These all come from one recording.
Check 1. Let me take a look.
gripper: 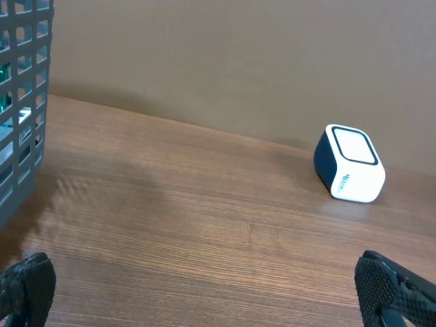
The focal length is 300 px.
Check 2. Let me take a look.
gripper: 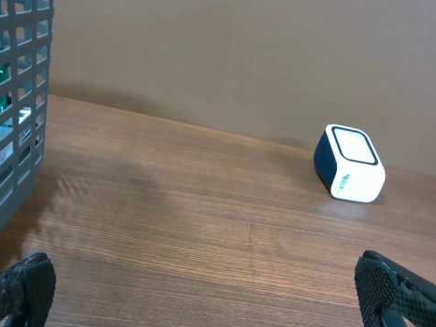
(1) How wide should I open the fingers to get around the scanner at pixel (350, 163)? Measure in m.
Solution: About 0.121 m.
